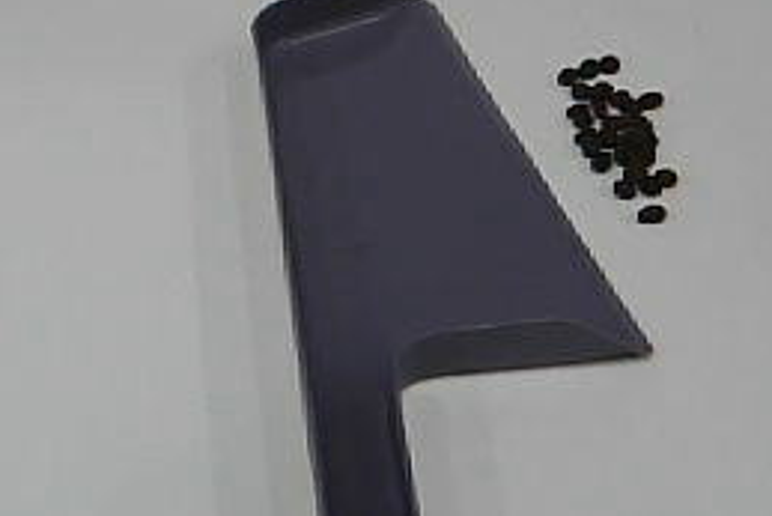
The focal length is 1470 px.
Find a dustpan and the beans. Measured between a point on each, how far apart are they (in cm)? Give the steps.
Dustpan: pixel (430, 207), depth ≈ 50.3 cm
Beans: pixel (624, 144), depth ≈ 51.5 cm
Offset in the image plane ≈ 7.3 cm
Depth offset = 51.5 - 50.3 = 1.2 cm
Total distance = √(offset in the image plane² + depth offset²) = √(7.3² + 1.2²) = 7.4 cm
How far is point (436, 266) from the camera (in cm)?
48.5
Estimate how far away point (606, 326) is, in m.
0.464
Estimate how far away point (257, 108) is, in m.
0.545
